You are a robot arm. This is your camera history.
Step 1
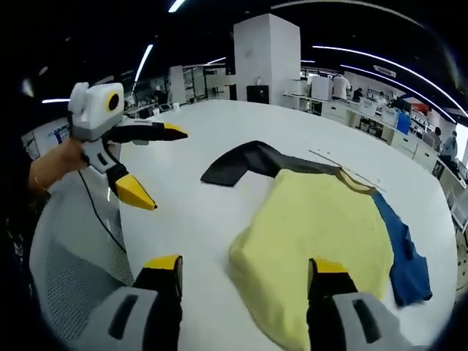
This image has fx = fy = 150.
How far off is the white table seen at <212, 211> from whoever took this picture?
28.6 cm

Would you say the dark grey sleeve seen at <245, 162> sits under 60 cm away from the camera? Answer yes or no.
Yes

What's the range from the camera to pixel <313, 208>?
27.4 cm

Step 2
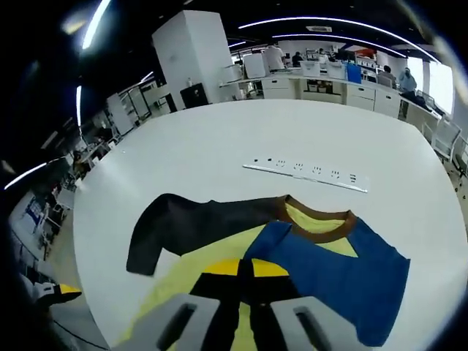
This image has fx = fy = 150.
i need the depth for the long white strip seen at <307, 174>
30.4 cm

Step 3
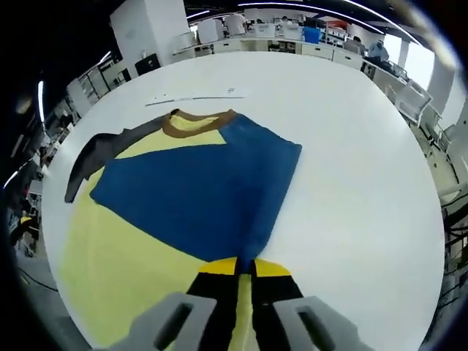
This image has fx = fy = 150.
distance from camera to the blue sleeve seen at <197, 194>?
15.1 cm

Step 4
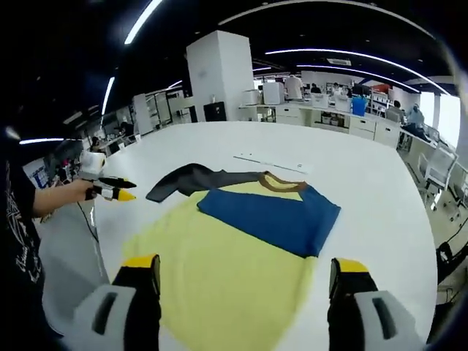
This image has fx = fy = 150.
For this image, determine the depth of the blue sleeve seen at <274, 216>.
31.2 cm

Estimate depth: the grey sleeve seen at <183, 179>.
48.0 cm

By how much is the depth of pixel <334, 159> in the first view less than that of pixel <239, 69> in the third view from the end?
144.6 cm

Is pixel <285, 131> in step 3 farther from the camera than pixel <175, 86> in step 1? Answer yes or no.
No

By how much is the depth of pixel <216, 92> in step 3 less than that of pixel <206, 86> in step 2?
181.2 cm

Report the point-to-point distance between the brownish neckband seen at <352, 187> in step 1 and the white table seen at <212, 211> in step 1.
33.4 cm

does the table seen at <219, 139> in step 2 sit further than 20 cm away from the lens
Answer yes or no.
Yes

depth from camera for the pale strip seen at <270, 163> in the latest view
51.8 cm

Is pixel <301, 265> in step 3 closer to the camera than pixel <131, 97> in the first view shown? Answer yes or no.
Yes

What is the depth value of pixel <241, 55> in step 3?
51.4 cm

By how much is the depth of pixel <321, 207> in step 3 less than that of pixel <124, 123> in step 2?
411.0 cm

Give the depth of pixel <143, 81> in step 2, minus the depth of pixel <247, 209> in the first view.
382.0 cm

